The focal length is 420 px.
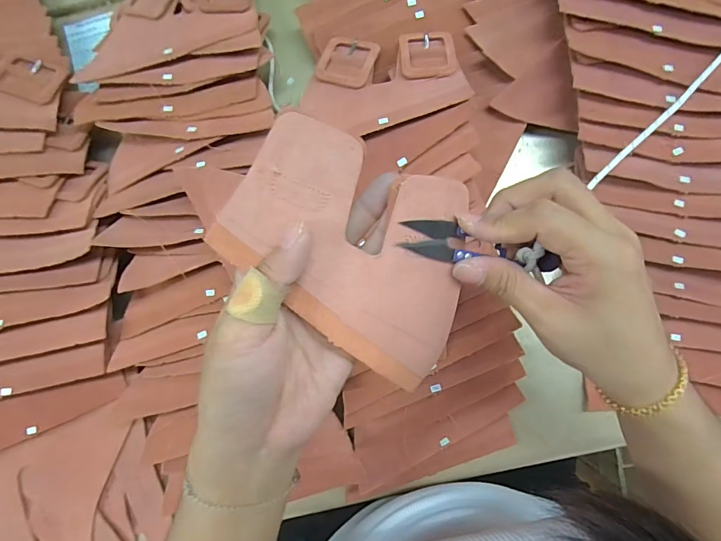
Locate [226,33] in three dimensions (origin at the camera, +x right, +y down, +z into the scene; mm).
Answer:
(-117, -206, 368)

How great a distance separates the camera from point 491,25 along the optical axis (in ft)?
1.23

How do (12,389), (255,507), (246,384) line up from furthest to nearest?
(12,389)
(255,507)
(246,384)

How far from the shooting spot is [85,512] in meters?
0.38

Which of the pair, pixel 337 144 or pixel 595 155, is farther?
pixel 595 155

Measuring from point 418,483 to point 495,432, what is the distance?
0.273 ft

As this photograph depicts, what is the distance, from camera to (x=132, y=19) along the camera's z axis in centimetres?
37.7

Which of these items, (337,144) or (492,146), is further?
(492,146)

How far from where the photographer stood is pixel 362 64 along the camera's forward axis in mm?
361

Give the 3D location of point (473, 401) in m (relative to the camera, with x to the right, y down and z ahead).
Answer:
(0.096, 0.112, 0.361)

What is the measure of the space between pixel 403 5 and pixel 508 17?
93 mm

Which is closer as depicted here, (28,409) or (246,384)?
(246,384)

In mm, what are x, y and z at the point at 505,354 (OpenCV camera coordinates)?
(121, 71, 354)

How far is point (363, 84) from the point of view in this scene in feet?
1.17

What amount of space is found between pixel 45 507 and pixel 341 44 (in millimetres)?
493

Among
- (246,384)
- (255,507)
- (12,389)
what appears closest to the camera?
(246,384)

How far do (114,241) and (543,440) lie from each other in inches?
15.90

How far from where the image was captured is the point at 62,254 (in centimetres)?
33.5

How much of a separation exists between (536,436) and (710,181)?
0.26m

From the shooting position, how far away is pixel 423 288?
228 mm

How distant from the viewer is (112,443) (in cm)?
37.8

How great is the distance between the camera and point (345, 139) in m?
0.20

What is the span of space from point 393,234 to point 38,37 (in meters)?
0.41
